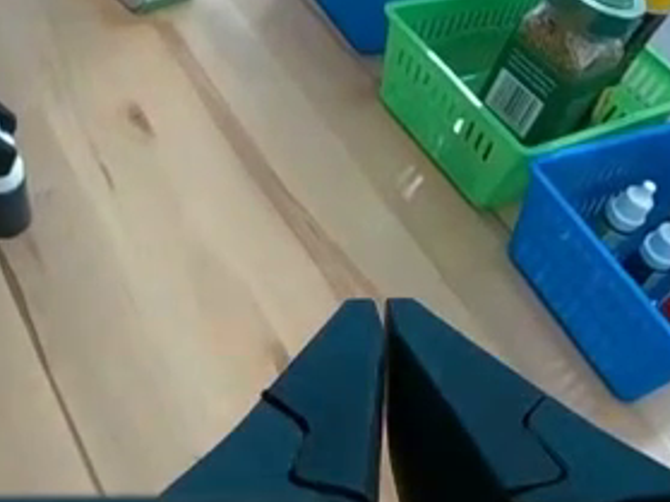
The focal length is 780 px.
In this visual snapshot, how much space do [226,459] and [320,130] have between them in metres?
0.35

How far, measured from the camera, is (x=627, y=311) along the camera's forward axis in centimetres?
31.7

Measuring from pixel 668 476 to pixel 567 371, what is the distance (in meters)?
0.30

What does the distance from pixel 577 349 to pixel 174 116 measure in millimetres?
219

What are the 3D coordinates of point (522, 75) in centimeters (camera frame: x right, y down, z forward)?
(9.1, -8.5, 37.7)

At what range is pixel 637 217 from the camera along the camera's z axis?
0.37 metres

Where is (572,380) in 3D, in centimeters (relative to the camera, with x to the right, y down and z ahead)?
(10.4, 5.6, 34.8)

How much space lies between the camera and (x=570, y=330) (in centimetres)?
35.8

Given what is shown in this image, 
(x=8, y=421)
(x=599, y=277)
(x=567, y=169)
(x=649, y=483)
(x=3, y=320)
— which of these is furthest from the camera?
(x=567, y=169)

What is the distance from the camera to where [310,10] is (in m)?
0.47

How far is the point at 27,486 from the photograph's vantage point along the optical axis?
253mm

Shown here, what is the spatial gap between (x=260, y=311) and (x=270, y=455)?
258 millimetres

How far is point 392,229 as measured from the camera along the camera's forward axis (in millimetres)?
373

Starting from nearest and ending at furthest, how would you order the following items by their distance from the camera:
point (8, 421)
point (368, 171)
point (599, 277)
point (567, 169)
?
point (8, 421)
point (599, 277)
point (567, 169)
point (368, 171)

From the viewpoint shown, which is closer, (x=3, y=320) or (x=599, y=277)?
(x=3, y=320)

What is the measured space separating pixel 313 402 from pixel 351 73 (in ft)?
1.26

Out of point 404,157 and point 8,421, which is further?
point 404,157

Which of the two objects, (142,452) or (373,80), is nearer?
(142,452)

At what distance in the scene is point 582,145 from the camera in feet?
1.19

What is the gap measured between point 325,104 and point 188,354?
0.17 m

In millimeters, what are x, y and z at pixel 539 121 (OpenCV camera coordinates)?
(100, -64, 383)

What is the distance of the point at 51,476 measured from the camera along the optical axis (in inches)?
10.11

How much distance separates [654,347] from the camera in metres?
0.31
